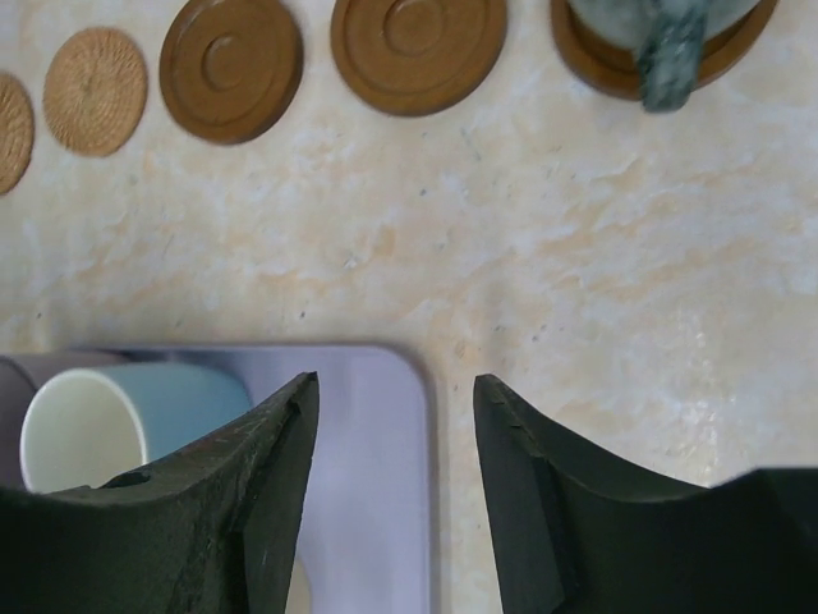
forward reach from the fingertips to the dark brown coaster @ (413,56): 23 cm
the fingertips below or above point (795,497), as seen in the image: Above
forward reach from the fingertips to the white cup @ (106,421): 6 cm
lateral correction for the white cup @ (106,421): Left
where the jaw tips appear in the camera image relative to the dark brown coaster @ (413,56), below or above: Below
